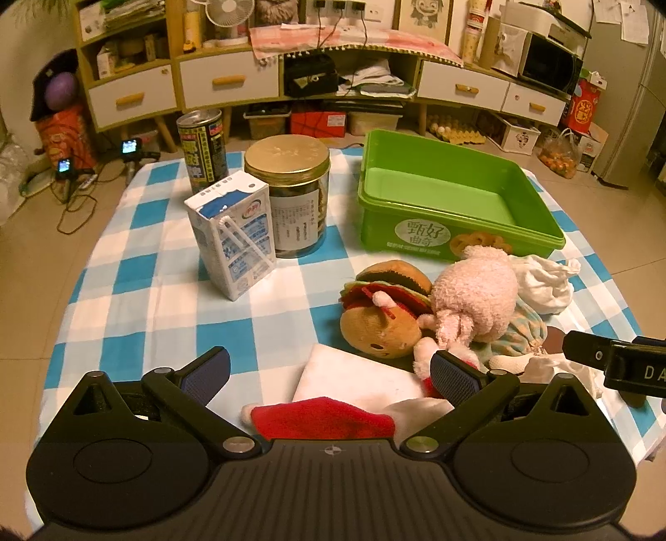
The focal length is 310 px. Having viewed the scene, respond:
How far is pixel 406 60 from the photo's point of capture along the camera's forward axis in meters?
0.999

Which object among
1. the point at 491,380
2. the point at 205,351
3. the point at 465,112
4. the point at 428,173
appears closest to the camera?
the point at 491,380

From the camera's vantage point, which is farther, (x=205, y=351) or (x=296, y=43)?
(x=296, y=43)

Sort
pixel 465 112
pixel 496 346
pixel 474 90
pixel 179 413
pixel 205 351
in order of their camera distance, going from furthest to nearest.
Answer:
pixel 465 112 > pixel 474 90 > pixel 205 351 > pixel 496 346 > pixel 179 413

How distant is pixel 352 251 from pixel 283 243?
3.04 inches

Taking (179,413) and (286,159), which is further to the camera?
(286,159)

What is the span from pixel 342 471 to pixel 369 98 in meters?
1.259

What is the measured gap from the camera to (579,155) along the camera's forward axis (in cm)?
118.0

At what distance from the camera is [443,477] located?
0.049 metres

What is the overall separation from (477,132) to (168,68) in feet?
4.672

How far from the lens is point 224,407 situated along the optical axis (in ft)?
0.733

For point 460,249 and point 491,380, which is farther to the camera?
point 460,249

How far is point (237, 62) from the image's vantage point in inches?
33.54

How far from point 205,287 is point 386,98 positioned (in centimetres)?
109.9

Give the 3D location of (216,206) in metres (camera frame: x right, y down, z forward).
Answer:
(-0.089, -0.058, 0.224)

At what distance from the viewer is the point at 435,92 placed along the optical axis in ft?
3.481

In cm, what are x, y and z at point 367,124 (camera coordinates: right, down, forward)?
(14.6, -65.0, 117.0)

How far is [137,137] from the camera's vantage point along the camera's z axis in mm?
961

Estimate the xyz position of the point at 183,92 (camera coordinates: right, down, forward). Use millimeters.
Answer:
(-535, -682, 879)

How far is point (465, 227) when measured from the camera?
293mm

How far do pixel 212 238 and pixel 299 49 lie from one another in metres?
0.999

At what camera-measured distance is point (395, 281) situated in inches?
9.01

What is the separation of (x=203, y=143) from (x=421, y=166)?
0.316 m
